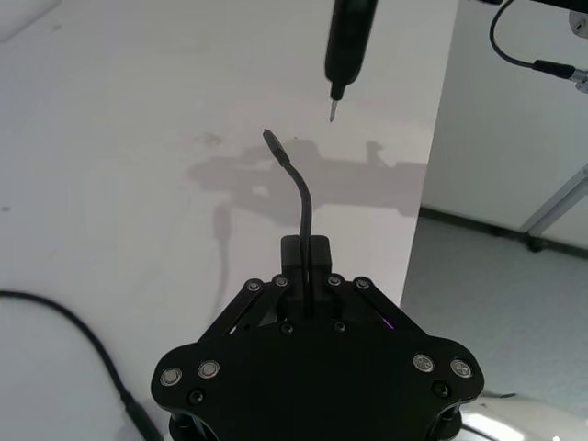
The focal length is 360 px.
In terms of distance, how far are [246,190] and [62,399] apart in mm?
203

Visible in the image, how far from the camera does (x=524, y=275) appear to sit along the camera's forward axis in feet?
3.412

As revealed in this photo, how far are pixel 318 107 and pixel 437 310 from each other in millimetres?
723

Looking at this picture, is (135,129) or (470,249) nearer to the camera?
(135,129)

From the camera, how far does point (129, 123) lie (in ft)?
1.221

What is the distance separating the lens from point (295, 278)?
0.511 feet

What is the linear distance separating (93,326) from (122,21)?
0.442 meters

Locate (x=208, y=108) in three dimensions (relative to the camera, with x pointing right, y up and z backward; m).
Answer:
(-0.094, 0.126, -0.400)

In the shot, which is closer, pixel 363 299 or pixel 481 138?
pixel 363 299

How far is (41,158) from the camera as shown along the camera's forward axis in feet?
1.067

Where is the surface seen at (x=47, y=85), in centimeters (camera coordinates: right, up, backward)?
(-27.3, 15.1, -39.8)

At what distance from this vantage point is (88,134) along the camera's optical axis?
35.5cm

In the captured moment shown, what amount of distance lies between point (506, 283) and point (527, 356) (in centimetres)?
20.5

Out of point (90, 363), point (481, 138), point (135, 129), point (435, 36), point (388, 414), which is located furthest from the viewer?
point (481, 138)

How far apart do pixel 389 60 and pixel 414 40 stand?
6.8cm

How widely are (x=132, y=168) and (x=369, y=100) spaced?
0.279 metres

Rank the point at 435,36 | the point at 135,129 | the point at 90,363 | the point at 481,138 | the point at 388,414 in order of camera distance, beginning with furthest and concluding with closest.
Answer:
the point at 481,138 > the point at 435,36 > the point at 135,129 > the point at 90,363 > the point at 388,414

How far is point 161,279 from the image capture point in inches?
10.61

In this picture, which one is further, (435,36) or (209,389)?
(435,36)

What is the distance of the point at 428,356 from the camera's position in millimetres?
107

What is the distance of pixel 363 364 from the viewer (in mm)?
104

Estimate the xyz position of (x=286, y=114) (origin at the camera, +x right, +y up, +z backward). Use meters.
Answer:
(-0.008, 0.121, -0.404)

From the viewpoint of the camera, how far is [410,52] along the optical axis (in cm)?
49.9
